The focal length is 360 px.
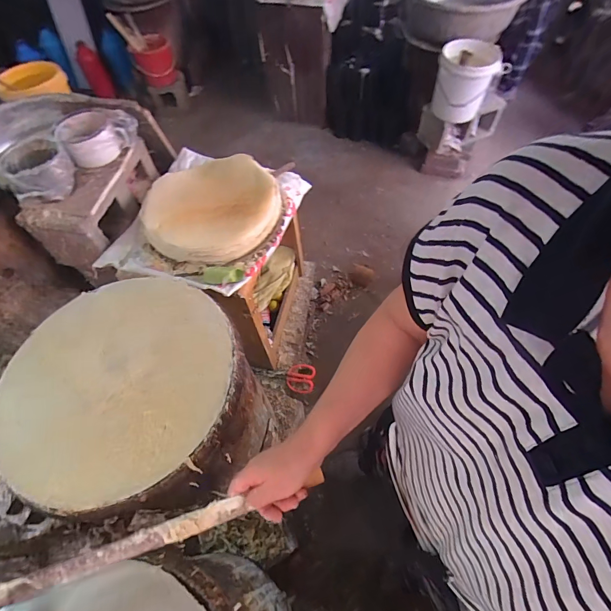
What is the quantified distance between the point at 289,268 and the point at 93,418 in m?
0.945

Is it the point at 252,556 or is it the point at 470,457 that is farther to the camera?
the point at 252,556

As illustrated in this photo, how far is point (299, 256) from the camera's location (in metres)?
1.470

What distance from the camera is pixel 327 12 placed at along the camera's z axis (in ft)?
6.102

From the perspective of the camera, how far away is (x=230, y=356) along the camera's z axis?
578 mm

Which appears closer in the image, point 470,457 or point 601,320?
point 601,320

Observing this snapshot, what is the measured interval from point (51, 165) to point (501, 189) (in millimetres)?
980

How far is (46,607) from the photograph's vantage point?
411 mm

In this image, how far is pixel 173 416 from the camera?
0.524 meters

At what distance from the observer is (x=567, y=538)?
198mm

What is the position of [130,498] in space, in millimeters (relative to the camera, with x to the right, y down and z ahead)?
(-234, 257, 474)

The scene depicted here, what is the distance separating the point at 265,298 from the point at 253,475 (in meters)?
0.959

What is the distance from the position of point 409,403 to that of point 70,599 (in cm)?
45.3

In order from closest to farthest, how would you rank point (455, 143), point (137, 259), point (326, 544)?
point (137, 259)
point (326, 544)
point (455, 143)

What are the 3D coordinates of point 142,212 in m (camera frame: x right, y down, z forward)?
(-0.457, -0.262, 1.000)

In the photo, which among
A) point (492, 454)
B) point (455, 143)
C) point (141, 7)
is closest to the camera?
point (492, 454)

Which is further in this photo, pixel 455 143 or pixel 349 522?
pixel 455 143

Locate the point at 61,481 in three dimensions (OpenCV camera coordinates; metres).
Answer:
(-0.331, 0.239, 0.481)

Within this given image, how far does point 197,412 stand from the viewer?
0.529 meters

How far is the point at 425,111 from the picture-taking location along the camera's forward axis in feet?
5.983

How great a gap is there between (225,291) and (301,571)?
0.911 meters

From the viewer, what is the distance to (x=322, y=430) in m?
0.428

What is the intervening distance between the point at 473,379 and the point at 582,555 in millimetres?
112
